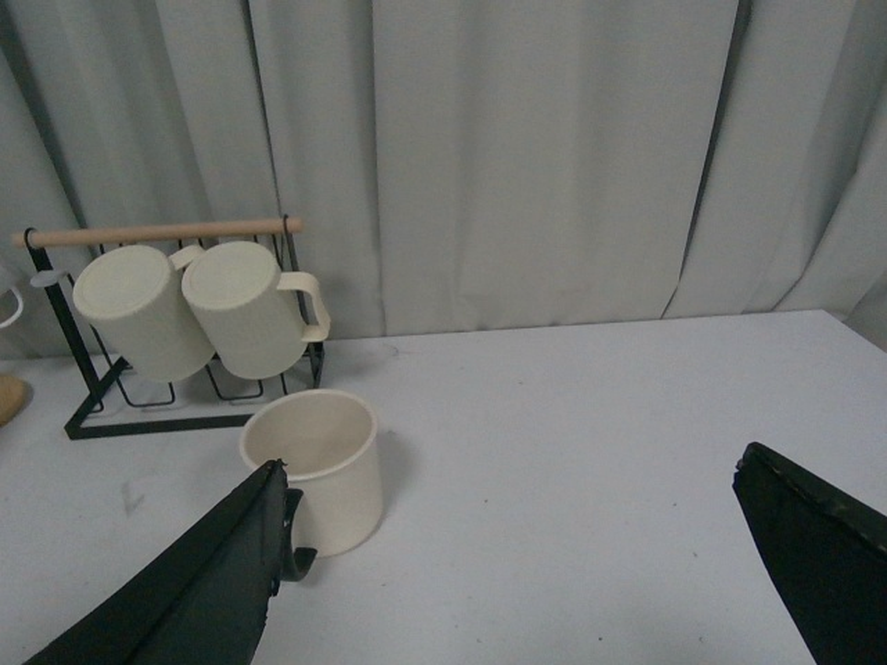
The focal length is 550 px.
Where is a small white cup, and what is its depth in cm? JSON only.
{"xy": [128, 291], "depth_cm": 41.0}
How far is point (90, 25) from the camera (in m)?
0.43
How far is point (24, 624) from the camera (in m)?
0.35
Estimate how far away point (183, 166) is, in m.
0.51
